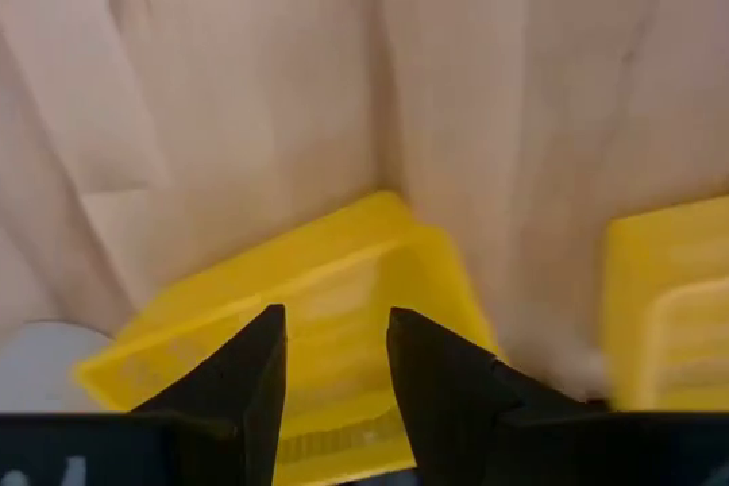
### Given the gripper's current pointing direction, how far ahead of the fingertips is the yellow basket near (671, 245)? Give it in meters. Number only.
0.054

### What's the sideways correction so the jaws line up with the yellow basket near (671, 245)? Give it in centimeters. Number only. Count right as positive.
12.5

